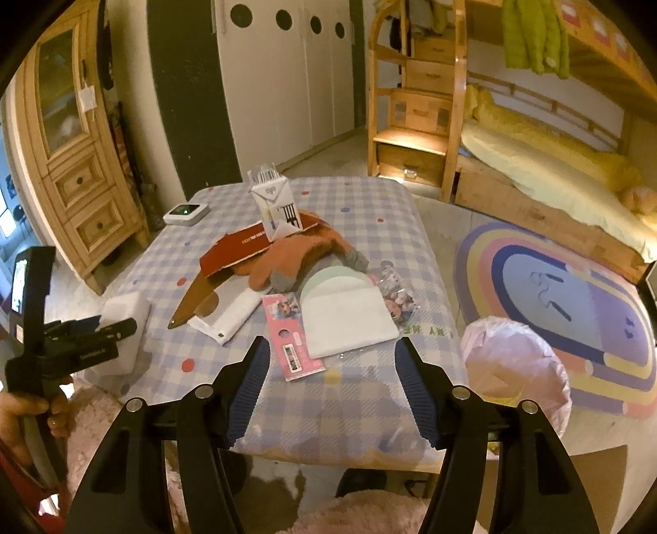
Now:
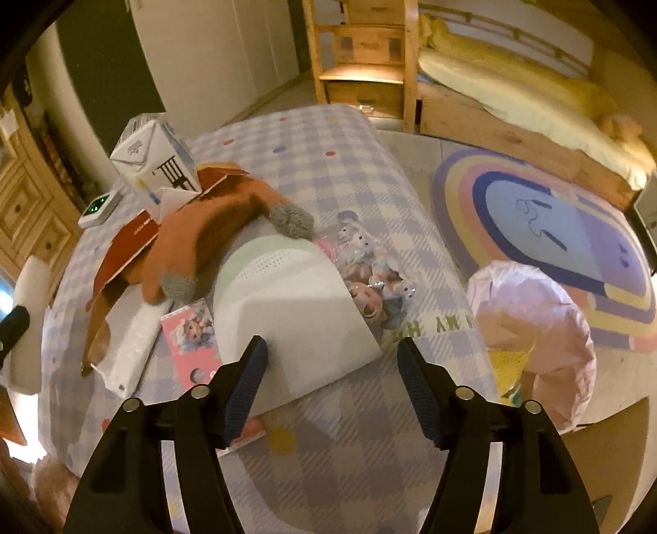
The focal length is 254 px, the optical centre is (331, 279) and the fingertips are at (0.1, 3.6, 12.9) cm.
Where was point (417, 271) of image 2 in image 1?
[423, 300]
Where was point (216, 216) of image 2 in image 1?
[313, 247]
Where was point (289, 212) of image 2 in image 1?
[357, 255]
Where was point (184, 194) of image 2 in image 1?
[292, 228]
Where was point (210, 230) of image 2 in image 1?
[308, 254]
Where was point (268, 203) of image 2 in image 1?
[344, 248]
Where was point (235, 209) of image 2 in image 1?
[322, 245]
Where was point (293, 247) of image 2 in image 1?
[355, 274]
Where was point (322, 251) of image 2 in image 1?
[371, 281]
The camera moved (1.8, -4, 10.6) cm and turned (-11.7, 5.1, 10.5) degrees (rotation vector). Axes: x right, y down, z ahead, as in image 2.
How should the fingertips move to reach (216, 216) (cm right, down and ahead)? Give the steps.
Same point in image 1: (313, 247)
Lens distortion: too large to triangulate
Depth by eye ≈ 13.5 cm
Right of the camera ≈ -6.8 cm
Down from the camera ≈ -3.7 cm
From the fingertips = (right, down, depth) - fingertips = (-6.8, -3.7, 13.5) - (0.1, 3.6, 12.9) = (-6.9, -7.3, 0.6) cm
If I closed now, would that point be between the fingertips? no
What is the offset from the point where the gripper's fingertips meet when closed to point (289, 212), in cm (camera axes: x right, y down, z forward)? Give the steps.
Same point in image 1: (357, 255)
Lens distortion: small
Without the rotation = (357, 255) rotated by (11.7, -5.1, -10.5) degrees = (325, 199)
Shift in x = 325 - 289 = 36 px
Pixels from centre = 325 - 331 = -6 px
Depth = (focal length · move right - pixels from centre · move ahead) / shift = (254 · 1.8 - (-6) · 10.6) / 36 = (457.2 - (-63.6)) / 36 = 520.8 / 36 = 14.5 cm
Right of the camera ≈ -2.5 cm
Down from the camera ≈ -4.0 cm
From the fingertips = (right, down, depth) - fingertips = (-2.5, -4.0, 14.5) - (0.1, 3.6, 12.9) = (-2.6, -7.6, 1.6) cm
If I closed now, would that point be between the fingertips? no
